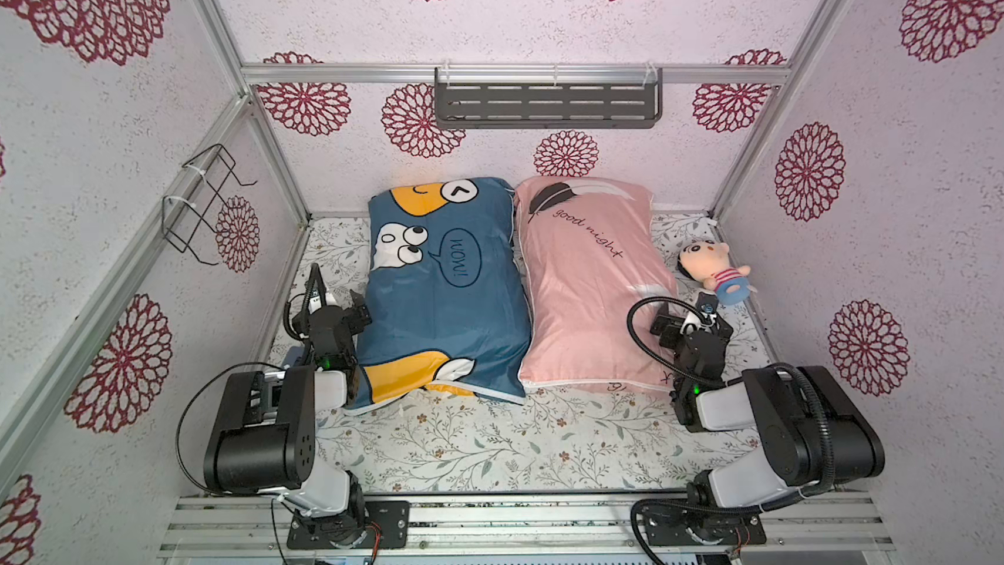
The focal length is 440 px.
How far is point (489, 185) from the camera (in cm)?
119.0
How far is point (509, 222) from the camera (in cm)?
116.3
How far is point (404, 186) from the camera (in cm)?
120.4
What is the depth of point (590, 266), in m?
0.944
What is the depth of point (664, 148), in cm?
112.6
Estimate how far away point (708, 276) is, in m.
1.028
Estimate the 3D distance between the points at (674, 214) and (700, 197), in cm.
8.7
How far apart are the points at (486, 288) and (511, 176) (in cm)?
36.7
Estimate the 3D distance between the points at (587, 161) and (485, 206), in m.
0.299
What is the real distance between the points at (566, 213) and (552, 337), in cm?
32.5
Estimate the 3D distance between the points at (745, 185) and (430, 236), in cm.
84.3
